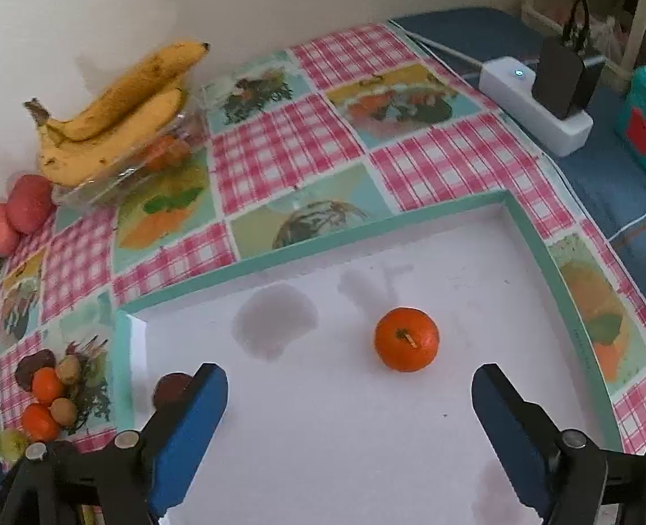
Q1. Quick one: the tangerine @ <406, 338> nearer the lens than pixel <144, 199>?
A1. Yes.

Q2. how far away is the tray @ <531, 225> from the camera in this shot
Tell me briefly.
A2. Maybe 19.1 centimeters.

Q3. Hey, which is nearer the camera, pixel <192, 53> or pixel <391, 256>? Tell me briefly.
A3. It's pixel <391, 256>.

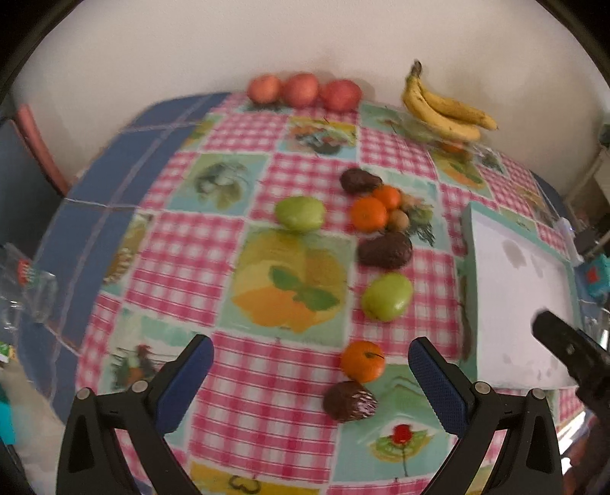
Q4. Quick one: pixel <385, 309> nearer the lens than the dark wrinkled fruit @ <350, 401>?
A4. No.

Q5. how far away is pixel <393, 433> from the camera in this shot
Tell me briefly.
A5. Maybe 16.1 centimeters.

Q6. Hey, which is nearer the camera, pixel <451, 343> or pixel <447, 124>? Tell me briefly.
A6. It's pixel <451, 343>.

